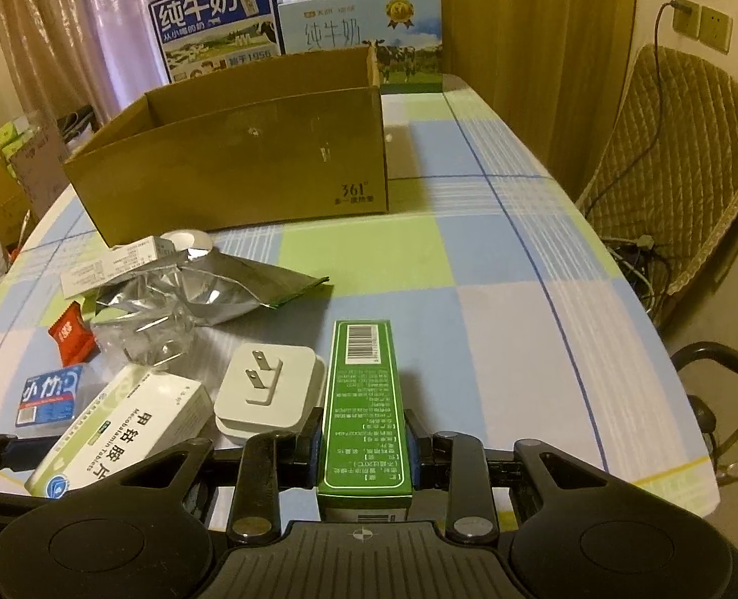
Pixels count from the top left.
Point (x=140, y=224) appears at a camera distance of 14.1 in.
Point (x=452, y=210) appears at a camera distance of 14.4 in.
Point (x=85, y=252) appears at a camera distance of 15.3 in.
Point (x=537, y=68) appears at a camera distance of 27.3 in.
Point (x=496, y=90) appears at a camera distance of 29.1 in.
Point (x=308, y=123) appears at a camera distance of 11.4 in.
